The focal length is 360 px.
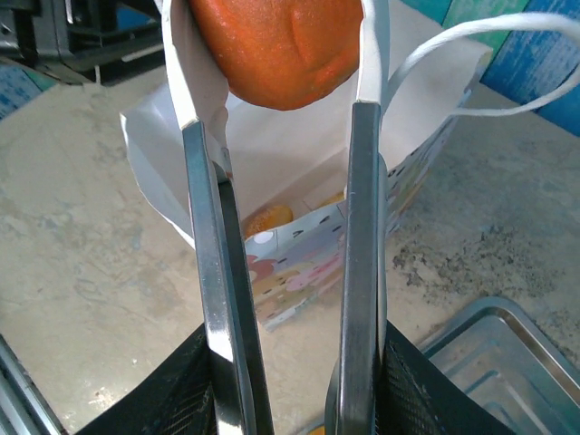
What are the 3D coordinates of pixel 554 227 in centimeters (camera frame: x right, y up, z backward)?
(33.3, -1.5, -44.3)

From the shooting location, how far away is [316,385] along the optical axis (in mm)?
380

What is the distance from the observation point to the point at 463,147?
0.498 meters

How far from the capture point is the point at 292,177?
0.486m

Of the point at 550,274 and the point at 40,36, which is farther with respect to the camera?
the point at 550,274

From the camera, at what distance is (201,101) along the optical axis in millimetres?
111

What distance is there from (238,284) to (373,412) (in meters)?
0.044

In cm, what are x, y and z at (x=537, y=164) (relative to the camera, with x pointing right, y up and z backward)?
(34.0, 7.0, -48.2)

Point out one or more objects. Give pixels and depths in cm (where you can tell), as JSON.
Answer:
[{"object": "bun", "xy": [272, 44], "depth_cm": 12.4}, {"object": "golden pastry", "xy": [267, 217]}, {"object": "bag", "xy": [299, 153]}]

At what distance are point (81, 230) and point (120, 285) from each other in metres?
0.101

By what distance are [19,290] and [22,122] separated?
27.4 centimetres

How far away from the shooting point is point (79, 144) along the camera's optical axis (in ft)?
1.723

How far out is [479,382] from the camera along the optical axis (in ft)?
1.224

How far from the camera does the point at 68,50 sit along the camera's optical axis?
0.168 meters

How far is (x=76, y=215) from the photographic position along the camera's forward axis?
0.476 metres

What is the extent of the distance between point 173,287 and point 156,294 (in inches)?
0.85

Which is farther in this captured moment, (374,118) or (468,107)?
(468,107)

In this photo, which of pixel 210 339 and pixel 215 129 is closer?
pixel 210 339
